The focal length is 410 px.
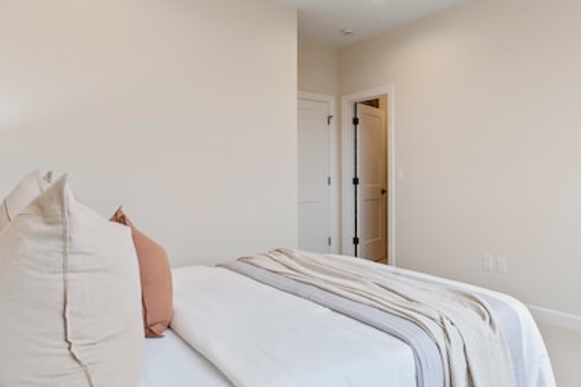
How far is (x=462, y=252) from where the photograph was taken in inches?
139

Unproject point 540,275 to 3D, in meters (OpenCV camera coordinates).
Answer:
(1.96, 0.64, 2.94)

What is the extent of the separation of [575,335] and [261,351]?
2569 millimetres

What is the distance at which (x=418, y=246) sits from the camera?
13.0 feet

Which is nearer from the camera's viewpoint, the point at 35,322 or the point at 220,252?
the point at 35,322

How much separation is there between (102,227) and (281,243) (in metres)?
2.77

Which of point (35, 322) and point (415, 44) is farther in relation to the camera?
point (415, 44)

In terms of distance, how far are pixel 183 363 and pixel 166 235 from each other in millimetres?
2145

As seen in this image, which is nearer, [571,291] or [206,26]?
[571,291]

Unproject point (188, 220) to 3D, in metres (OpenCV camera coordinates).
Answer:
(-0.74, 0.20, 3.40)

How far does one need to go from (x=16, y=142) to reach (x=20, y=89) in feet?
1.09

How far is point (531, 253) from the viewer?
2.99 m

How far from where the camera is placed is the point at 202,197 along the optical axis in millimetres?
3458

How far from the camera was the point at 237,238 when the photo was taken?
3606mm

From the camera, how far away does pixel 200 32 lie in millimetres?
3416

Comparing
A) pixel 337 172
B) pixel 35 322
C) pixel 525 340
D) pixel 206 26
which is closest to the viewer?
pixel 35 322

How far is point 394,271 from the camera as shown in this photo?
1.99m

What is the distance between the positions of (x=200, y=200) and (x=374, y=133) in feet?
8.92

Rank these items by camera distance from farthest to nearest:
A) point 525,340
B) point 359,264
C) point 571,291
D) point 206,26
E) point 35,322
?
point 206,26
point 571,291
point 359,264
point 525,340
point 35,322

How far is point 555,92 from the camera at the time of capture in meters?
2.77

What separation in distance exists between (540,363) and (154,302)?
1.40 meters

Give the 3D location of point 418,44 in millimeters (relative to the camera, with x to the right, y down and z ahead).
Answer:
(1292, -1492, 3894)

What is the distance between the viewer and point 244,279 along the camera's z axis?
211cm
